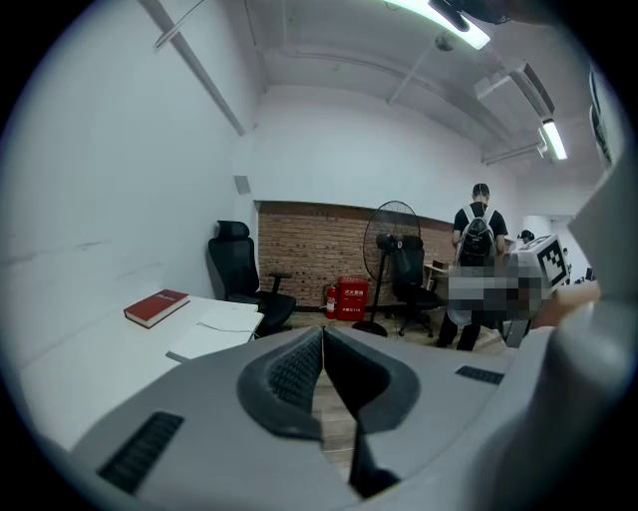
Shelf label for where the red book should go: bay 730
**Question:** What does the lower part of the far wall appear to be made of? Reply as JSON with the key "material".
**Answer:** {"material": "brick"}

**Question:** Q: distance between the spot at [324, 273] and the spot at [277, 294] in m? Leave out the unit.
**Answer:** 0.69

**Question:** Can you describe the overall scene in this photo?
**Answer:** A fisheye view shows a room with white walls and a brick-patterned lower section on the far wall, with a gripper's jaws in the foreground. A white table with a book and papers is on the left, and office chairs and a standing fan are near the far wall. On the right, someone with a backpack stands facing away from the camera.

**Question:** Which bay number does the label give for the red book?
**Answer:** Bay 730

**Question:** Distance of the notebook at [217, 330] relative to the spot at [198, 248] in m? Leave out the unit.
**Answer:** 0.80

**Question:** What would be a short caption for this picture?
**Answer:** Gripper's view of an office room

